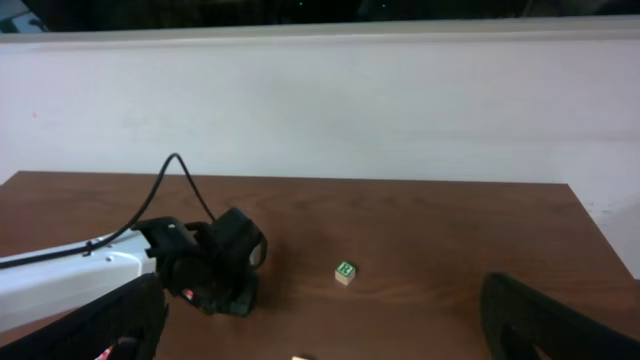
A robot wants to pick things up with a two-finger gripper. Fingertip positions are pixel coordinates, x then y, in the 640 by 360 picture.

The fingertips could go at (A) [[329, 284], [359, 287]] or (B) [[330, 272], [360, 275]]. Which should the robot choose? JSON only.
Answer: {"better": "B", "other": "slips"}

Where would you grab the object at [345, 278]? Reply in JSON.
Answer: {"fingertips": [[334, 270], [356, 283]]}

